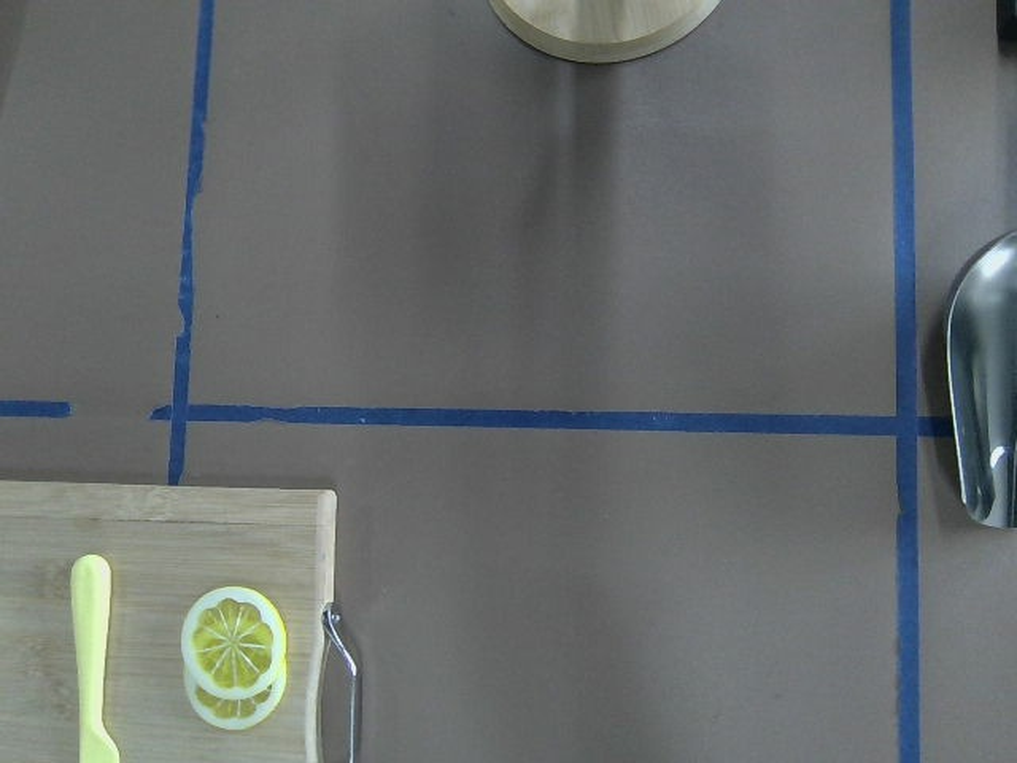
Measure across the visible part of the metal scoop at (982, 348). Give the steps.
True size ≈ 13.1 cm
Edges: (982, 250), (982, 523)
Size in pixels = 523 - 250 = 273 px
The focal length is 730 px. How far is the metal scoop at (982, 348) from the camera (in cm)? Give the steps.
Depth = focal length · true size / size in pixels = 730 · 13.1 / 273 = 35.0 cm
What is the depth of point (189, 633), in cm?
39.6
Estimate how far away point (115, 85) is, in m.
0.458
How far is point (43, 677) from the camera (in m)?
0.415
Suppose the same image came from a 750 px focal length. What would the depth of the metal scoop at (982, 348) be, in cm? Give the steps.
Depth = focal length · true size / size in pixels = 750 · 13.1 / 273 = 36.0 cm
